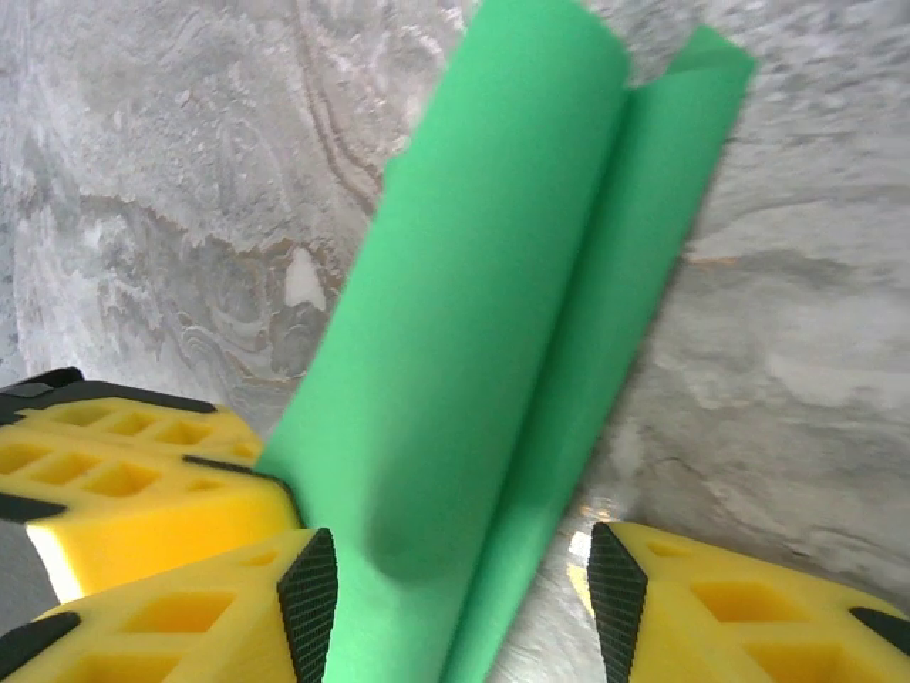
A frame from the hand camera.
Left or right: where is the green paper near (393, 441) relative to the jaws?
Left.
